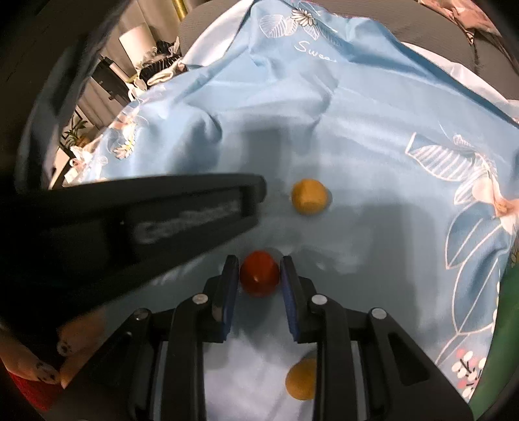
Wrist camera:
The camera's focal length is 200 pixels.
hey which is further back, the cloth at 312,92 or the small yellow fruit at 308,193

The cloth

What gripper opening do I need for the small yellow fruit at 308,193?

2.6cm

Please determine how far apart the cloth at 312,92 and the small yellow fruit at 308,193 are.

12.6cm

